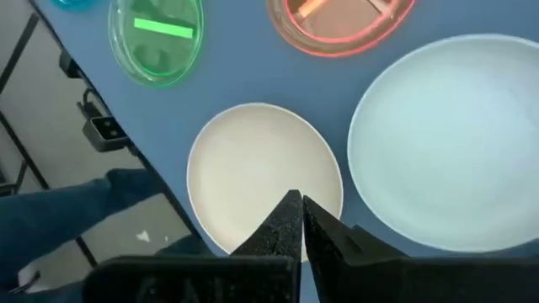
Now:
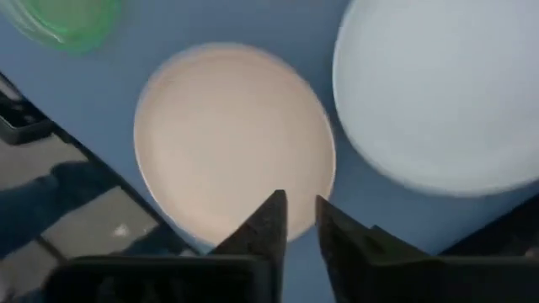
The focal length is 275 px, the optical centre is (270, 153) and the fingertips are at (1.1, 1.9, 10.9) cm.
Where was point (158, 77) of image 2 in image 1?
[217, 120]
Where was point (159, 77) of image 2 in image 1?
[217, 120]
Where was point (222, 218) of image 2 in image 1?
[243, 233]
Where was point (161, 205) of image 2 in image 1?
[196, 215]
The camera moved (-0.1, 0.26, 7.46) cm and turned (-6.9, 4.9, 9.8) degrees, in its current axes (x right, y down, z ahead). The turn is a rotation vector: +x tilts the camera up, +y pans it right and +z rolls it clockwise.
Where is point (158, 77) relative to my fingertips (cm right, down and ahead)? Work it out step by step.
In image 1: (217, 120)
Lens distortion: small
Without the rotation = (217, 120) rotated by (6.9, -4.9, -9.8) degrees = (183, 97)
Parallax in x = 183 - 158 = 25 px
Pixels from centre = 183 - 270 = -87 px
Depth = (focal length * move right - pixels from centre * move ahead) / parallax = (275 * (-0.1) - (-87) * 7.46) / 25 = (-27.5 - (-649.02)) / 25 = 621.52 / 25 = 24.9 cm
Right of the camera = (x - centre x) * depth / focal length = (158 - 270) * 24.9 / 275 = -10.1 cm
Down from the camera = (y - centre y) * depth / focal length = (77 - 153) * 24.9 / 275 = -6.9 cm
Offset = (right, down, depth) - fingertips = (-10.1, -6.9, 24.9) - (1.1, 1.9, 10.9) = (-11.2, -8.8, 14.0) cm
Is that point where the fingertips would close? no
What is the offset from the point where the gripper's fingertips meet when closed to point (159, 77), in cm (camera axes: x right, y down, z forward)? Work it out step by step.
In image 1: (217, 120)
Lens distortion: small
Without the rotation = (217, 120) rotated by (6.9, -4.9, -9.8) degrees = (183, 97)
Parallax in x = 183 - 159 = 24 px
Pixels from centre = 183 - 270 = -87 px
Depth = (focal length * move right - pixels from centre * move ahead) / parallax = (275 * (-0.1) - (-87) * 7.46) / 24 = (-27.5 - (-649.02)) / 24 = 621.52 / 24 = 25.9 cm
Right of the camera ≈ -10.6 cm
Down from the camera ≈ -7.2 cm
Offset = (right, down, depth) - fingertips = (-10.6, -7.2, 25.9) - (1.1, 1.9, 10.9) = (-11.7, -9.1, 15.0) cm
Is that point where the fingertips would close? no
